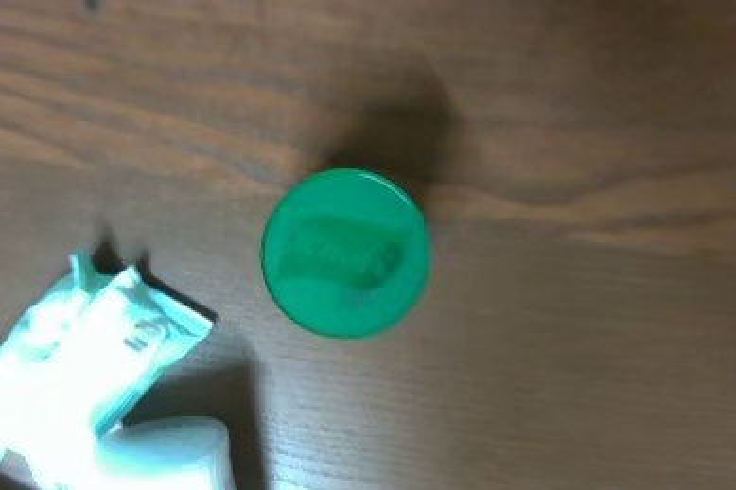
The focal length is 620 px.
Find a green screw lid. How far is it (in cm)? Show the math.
Position in the image: (347, 235)
Opposite edges: (345, 169), (345, 337)
Span in the image = 337 − 169 = 168 px
Physical span ≈ 6.1 cm
Distance = focal length × physical span / span in the image = 620 × 6.1 / 168 = 22.5 cm
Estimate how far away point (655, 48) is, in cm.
29.1
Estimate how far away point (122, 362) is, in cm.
30.9
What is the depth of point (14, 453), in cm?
34.9
